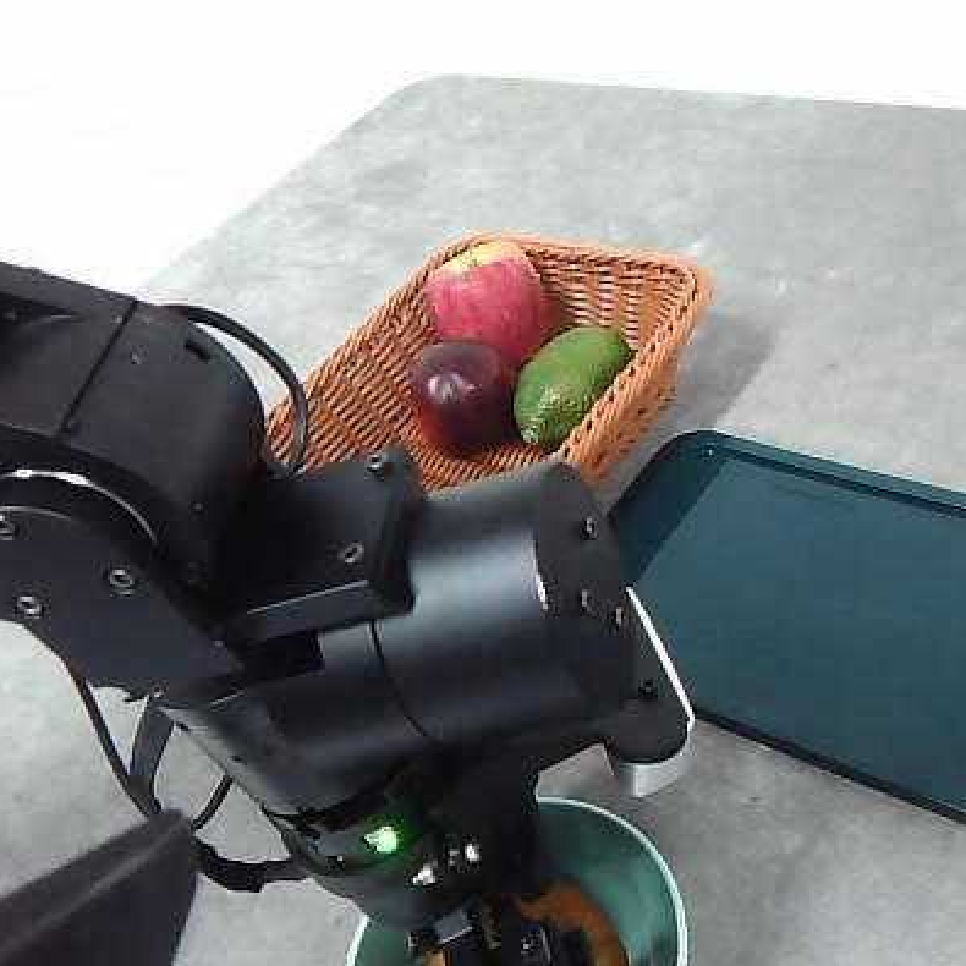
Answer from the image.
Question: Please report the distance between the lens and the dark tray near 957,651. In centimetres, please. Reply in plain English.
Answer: The dark tray near 957,651 lies at roughly 47.7 centimetres from the camera.

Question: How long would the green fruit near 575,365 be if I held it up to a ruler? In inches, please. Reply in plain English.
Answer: Tip to tip, the green fruit near 575,365 measures about 2.9 inches.

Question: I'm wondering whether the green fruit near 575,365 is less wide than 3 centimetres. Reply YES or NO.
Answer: NO

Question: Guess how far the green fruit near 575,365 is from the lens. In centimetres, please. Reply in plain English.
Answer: Along the camera's viewing axis, the green fruit near 575,365 is 58.3 centimetres out.

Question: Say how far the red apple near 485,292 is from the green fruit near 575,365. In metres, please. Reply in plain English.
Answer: The distance of the red apple near 485,292 from the green fruit near 575,365 is about 0.085 metres.

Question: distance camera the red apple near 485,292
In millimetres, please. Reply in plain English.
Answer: The estimated depth of the red apple near 485,292 from the camera is 628 millimetres.

